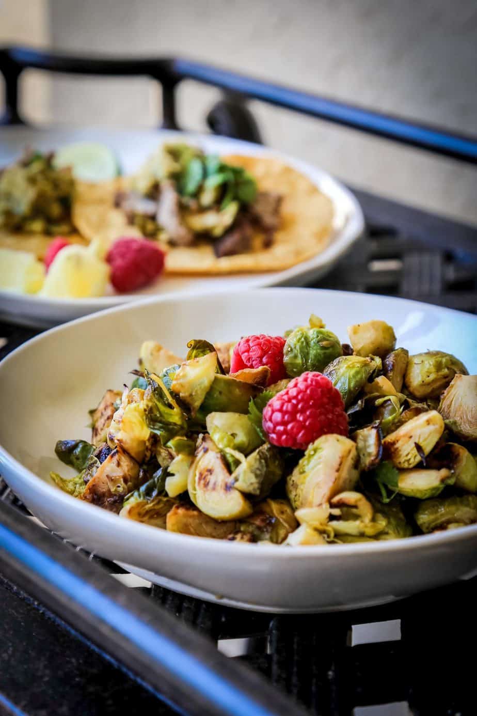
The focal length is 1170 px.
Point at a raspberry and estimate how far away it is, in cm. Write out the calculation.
Position in the image: (304, 413)
Opposite edges: (265, 432), (340, 394)
Size in pixels = √((340 − 265)² + (432 − 394)²) = 84 px
Real size ≈ 2.5 cm
Depth = focal length × real size ÷ size in pixels = 1170 × 2.5 ÷ 84 = 34.8 cm
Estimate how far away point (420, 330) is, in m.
0.45
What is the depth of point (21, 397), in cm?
42.6
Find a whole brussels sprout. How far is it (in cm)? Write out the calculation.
Position in the image: (431, 373)
Opposite edges: (404, 384), (459, 360)
Size in pixels = √((459 − 404)² + (384 − 360)²) = 60 px
Real size ≈ 2.0 cm
Depth = focal length × real size ÷ size in pixels = 1170 × 2.0 ÷ 60 = 39.0 cm
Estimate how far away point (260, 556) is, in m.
0.32
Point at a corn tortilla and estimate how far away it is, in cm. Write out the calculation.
Position in the image: (202, 256)
Opposite edges: (75, 222), (330, 222)
Size in pixels = 330 − 75 = 255 px
Real size ≈ 14.4 cm
Depth = focal length × real size ÷ size in pixels = 1170 × 14.4 ÷ 255 = 66.1 cm
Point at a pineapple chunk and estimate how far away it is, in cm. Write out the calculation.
Position in the image: (77, 273)
Opposite edges: (40, 292), (103, 259)
Size in pixels = √((103 − 40)² + (292 − 259)²) = 71 px
Real size ≈ 3.4 cm
Depth = focal length × real size ÷ size in pixels = 1170 × 3.4 ÷ 71 = 56.0 cm
